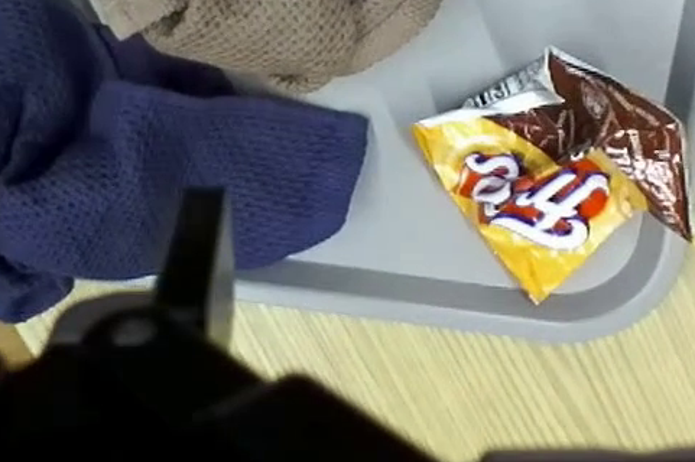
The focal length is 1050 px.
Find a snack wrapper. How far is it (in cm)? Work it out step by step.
Pixel: (555, 156)
Endpoints: (474, 224), (671, 115)
Size in the image = √((671 - 474)² + (224 - 115)²) = 225 px
Real size ≈ 10.9 cm
Depth = focal length × real size / size in the image = 1050 × 10.9 / 225 = 50.9 cm
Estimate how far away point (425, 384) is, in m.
0.57
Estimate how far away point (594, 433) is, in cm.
57.0
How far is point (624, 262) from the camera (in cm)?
53.6
